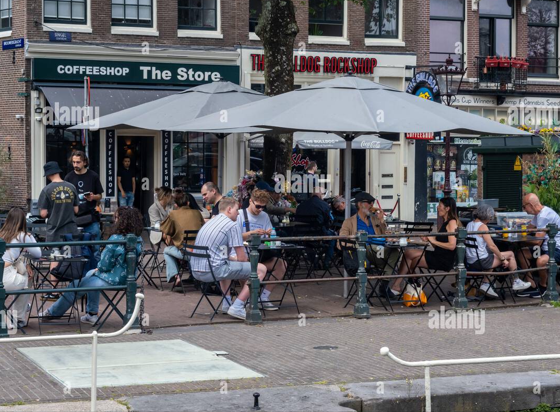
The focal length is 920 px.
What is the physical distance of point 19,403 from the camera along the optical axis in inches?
268

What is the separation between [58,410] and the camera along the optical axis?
6.53 metres

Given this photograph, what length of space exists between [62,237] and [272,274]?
2.68 meters

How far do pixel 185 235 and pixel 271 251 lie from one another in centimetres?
137

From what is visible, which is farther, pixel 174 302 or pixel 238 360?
pixel 174 302

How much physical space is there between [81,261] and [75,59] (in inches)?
476

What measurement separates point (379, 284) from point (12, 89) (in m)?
12.4

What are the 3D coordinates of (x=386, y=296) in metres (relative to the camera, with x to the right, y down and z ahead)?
(1.33, 1.12, 11.45)

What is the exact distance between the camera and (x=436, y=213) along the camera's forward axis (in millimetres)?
27113

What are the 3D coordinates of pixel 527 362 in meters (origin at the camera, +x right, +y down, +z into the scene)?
(2.30, 1.45, 8.50)

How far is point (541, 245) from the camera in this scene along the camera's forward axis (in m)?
12.5

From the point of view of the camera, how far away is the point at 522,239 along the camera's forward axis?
12.1 metres

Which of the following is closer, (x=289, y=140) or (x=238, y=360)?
(x=238, y=360)

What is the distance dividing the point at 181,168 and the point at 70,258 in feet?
42.4

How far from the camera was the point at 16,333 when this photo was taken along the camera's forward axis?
9762mm

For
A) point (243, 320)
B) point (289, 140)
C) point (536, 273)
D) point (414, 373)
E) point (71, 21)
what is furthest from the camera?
point (71, 21)

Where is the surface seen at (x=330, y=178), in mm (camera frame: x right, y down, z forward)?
(1351, -738, 24617)

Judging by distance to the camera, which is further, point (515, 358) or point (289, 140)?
point (289, 140)

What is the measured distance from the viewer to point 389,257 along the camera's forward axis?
457 inches

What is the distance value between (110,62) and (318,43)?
5.63m

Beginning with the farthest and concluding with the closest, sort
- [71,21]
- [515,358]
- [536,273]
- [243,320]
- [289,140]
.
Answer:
1. [71,21]
2. [289,140]
3. [536,273]
4. [243,320]
5. [515,358]

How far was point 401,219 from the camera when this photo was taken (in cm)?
2564

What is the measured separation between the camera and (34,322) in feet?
33.9
